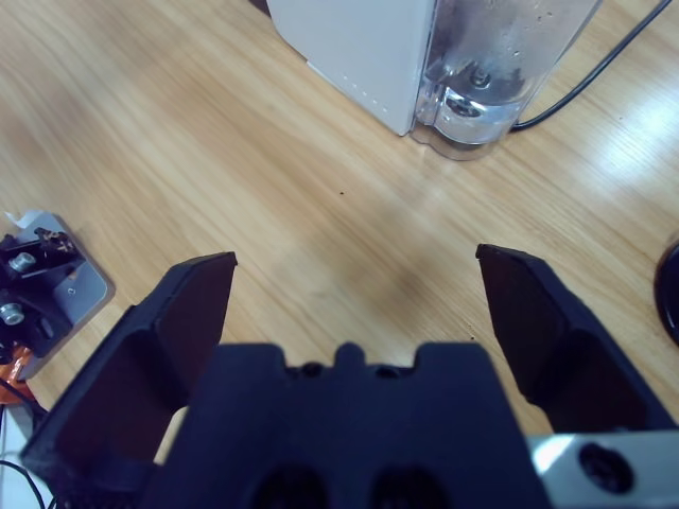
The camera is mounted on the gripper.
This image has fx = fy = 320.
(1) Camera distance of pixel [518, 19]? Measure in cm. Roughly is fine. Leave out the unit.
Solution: 15
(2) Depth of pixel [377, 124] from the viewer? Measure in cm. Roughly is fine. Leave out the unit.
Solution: 29
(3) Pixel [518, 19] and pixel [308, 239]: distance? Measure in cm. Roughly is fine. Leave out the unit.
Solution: 19
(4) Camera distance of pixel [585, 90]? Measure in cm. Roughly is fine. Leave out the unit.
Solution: 28
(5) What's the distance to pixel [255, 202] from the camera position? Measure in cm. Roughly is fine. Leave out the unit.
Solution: 28
